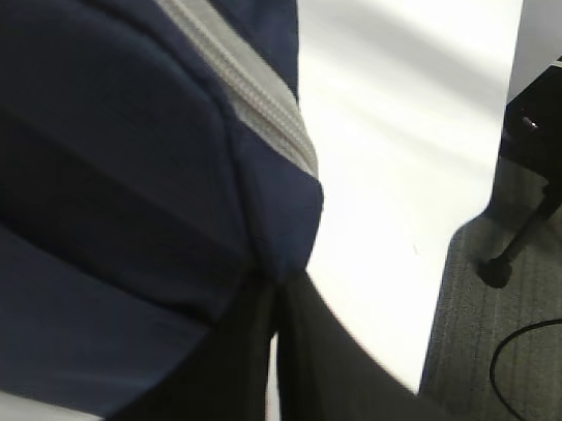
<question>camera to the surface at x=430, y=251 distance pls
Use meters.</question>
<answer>Close to 0.267 m.</answer>
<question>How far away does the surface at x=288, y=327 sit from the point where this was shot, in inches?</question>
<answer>I'd say 3.8 in.</answer>
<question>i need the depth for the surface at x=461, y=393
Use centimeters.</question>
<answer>120.1 cm.</answer>
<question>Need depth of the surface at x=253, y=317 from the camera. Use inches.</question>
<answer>3.7 in.</answer>
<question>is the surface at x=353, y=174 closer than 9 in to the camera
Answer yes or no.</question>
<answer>No.</answer>
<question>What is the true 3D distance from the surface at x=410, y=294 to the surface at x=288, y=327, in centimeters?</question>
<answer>The distance is about 16.7 cm.</answer>
